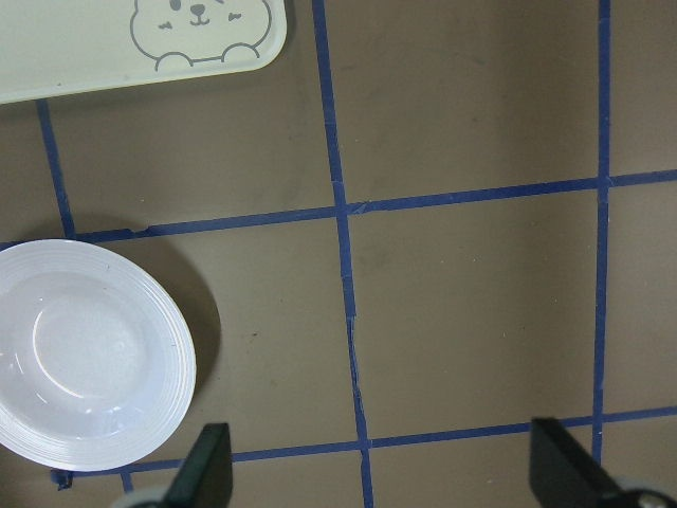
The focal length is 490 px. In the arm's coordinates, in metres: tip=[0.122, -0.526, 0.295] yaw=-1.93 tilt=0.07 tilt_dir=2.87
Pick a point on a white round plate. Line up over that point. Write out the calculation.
White round plate: at (97, 355)
Spot straight below the gripper: (352, 262)
Gap right in the picture ~ -0.244 m
Gap up in the picture ~ -0.085 m
Picture right, in the arm's axes = (cos(yaw), sin(yaw)) = (cos(-1.93), sin(-1.93)) = (-0.352, -0.936)
Picture up, in the arm's axes = (-sin(yaw), cos(yaw)) = (0.936, -0.352)
Move = gap right * picture right + gap up * picture up = -0.244 * (-0.352, -0.936) + (-0.085) * (0.936, -0.352) = (0.006, 0.258) m
New position = tip + move = (0.122, -0.526) + (0.006, 0.258) = (0.128, -0.268) m
Length of the move = sqrt(0.006**2 + 0.258**2) = 0.258 m
Already lined up (within 0.02 m)? 0.258 >= 0.02, so no
